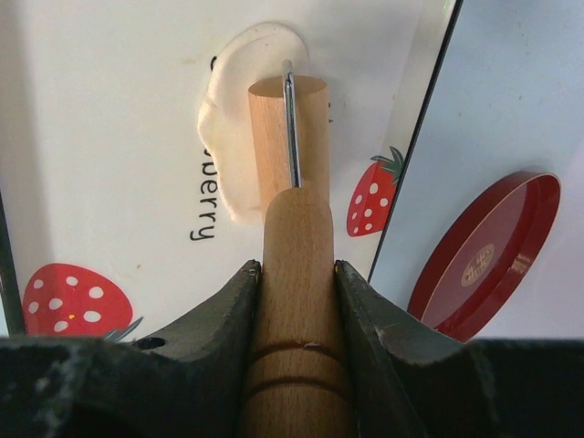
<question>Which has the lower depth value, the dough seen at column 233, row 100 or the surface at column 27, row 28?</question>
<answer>the surface at column 27, row 28</answer>
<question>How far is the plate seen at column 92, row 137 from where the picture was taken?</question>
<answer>~18.0 cm</answer>
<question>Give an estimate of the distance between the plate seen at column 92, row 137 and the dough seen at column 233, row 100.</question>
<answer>~7.0 cm</answer>
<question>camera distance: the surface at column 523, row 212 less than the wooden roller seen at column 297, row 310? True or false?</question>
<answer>false</answer>
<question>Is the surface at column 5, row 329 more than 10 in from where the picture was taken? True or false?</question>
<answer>false</answer>
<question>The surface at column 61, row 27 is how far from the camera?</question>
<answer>~15.4 cm</answer>
